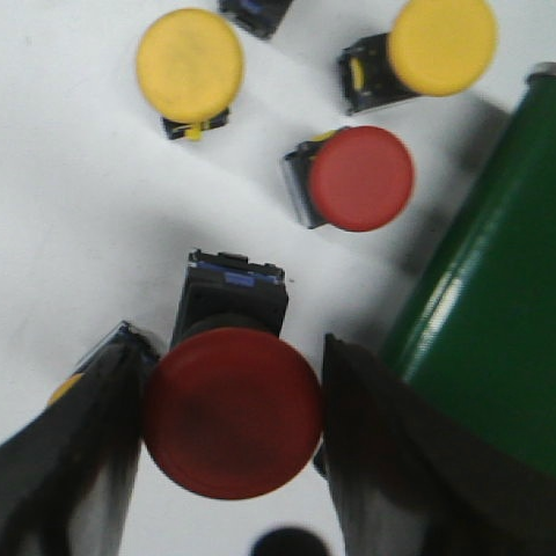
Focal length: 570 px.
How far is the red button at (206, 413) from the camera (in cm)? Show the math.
Physical size ~ 3.7 cm
Endpoints: (144, 413), (321, 413)
Size in pixels = 321 - 144 = 177 px
Depth = focal length * physical size / size in pixels = 570 * 3.7 / 177 = 11.9 cm
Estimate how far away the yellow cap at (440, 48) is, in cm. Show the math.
Physical size ~ 3.8 cm
Endpoints: (388, 48), (495, 48)
Size in pixels = 495 - 388 = 107 px
Depth = focal length * physical size / size in pixels = 570 * 3.8 / 107 = 20.2 cm
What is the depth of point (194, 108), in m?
0.201
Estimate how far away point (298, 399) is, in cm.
11.8
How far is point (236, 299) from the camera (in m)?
0.166
